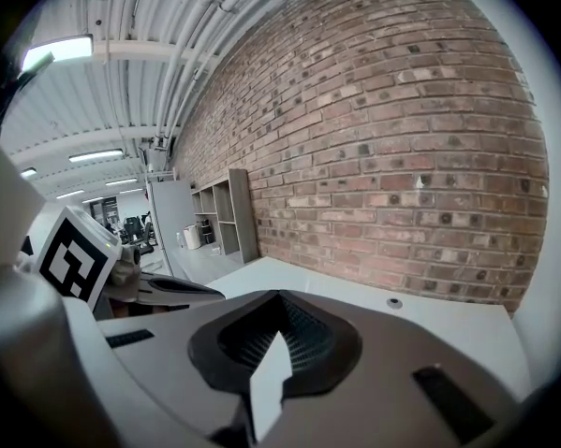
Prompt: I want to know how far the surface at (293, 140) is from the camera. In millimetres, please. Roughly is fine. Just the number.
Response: 584

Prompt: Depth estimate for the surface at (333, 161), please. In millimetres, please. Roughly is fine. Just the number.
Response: 492

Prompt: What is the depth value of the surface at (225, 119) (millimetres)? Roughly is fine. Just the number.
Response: 917

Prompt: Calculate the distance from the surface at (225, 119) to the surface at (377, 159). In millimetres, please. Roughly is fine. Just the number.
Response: 1102

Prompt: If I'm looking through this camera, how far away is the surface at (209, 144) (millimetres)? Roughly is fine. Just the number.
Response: 1178

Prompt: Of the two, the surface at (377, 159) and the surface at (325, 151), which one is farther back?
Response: surface at (325, 151)

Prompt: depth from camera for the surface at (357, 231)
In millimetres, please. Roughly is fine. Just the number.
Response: 493

